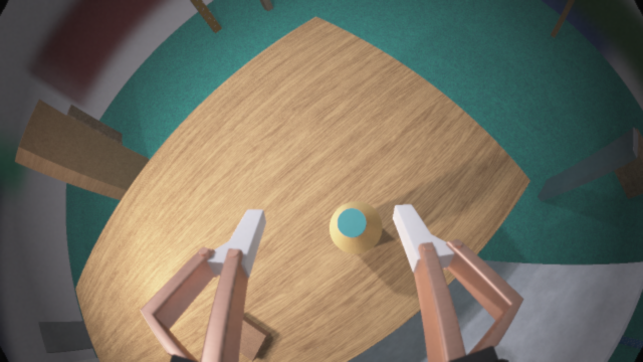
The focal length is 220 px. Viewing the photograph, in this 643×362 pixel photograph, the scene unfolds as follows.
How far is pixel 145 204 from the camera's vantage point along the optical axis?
0.58 meters

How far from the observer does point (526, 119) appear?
1159 mm

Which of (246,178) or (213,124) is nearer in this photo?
(246,178)

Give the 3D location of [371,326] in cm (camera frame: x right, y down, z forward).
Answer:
(9.6, 27.9, 36.2)

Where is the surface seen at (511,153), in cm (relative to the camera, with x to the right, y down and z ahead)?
(129.8, -18.8, 113.8)

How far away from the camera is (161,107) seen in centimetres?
208.8

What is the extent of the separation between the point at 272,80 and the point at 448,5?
2.44 meters

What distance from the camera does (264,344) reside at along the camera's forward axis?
0.39 metres

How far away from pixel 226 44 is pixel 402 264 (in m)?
2.75

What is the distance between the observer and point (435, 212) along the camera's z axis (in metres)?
0.40

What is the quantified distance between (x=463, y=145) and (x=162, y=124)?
2635 millimetres

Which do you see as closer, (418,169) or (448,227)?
(448,227)

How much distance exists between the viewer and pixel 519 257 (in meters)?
0.95

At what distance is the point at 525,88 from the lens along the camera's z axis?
3.980ft

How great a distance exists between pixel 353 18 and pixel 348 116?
6.375 feet

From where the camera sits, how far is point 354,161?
46.3 centimetres

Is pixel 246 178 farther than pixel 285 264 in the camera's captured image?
Yes
